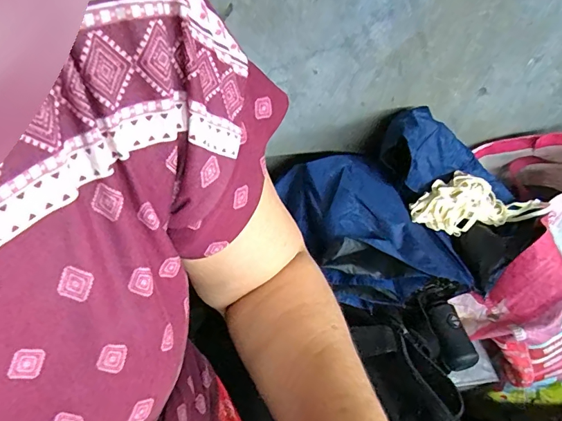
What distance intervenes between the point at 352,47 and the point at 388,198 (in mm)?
173

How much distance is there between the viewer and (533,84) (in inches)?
21.04

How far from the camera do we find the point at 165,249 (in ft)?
0.70

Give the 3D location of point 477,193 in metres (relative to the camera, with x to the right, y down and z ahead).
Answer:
(0.236, -0.021, 0.483)

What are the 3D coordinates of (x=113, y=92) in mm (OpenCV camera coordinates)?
(-66, -46, 163)

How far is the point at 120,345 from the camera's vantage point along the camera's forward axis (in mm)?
193

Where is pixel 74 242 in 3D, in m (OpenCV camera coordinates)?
(-0.083, 0.013, 0.167)

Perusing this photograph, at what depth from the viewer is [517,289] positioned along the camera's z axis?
1.365 feet

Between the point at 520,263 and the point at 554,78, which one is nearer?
the point at 520,263

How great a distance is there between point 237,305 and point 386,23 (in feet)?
1.09

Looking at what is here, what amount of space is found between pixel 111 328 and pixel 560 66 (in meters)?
0.60

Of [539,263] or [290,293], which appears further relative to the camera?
[539,263]

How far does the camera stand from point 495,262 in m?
0.44

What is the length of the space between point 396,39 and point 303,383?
381 millimetres

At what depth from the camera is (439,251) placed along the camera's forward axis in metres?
0.44

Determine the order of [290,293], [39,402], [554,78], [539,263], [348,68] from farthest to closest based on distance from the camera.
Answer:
[554,78] > [348,68] > [539,263] > [290,293] > [39,402]

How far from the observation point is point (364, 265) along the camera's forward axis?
417 millimetres

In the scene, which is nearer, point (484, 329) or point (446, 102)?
point (484, 329)

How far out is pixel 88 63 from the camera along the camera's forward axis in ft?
0.51

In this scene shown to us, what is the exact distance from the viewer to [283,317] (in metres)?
0.27

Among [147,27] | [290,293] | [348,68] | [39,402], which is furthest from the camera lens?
[348,68]

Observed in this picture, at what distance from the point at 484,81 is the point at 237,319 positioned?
43.7cm

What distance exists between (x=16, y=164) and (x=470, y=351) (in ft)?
1.30
